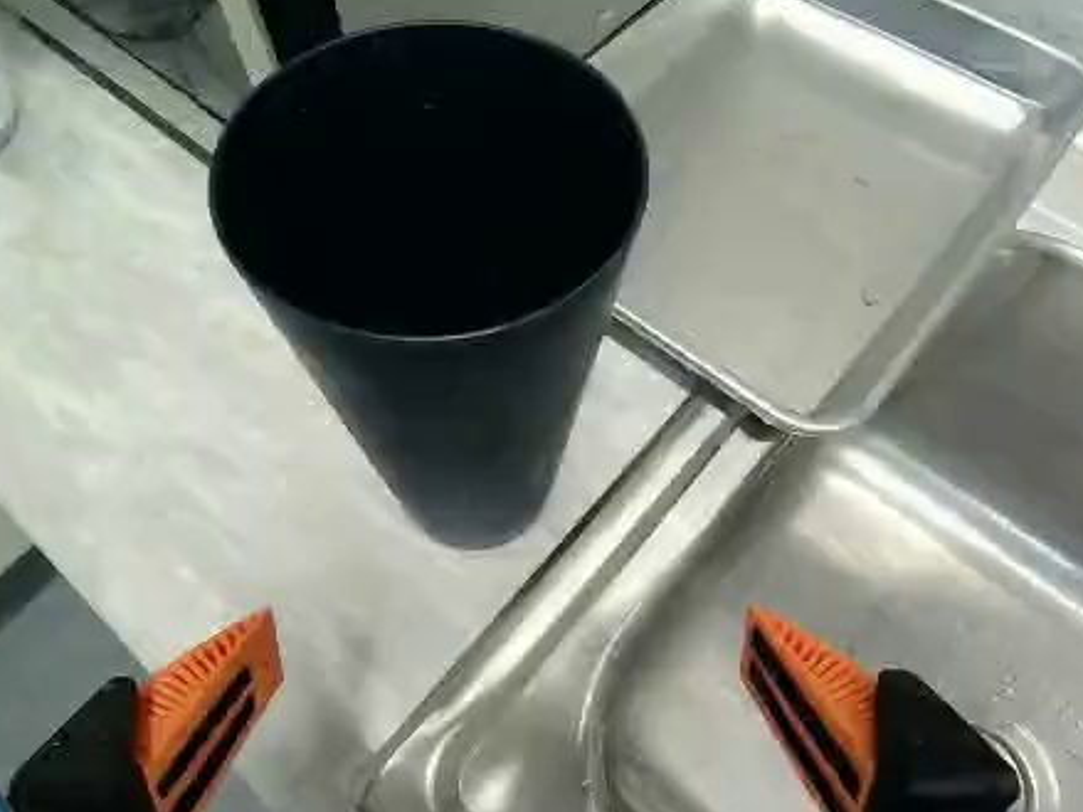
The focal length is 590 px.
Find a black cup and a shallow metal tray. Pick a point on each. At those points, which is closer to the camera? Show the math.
Black cup: at (430, 186), depth ~ 16.5 cm
Shallow metal tray: at (854, 132), depth ~ 33.8 cm
Depths: 16.5 < 33.8
Closer: black cup
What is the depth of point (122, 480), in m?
0.274
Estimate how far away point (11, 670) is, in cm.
94.5
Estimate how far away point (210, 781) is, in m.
0.143
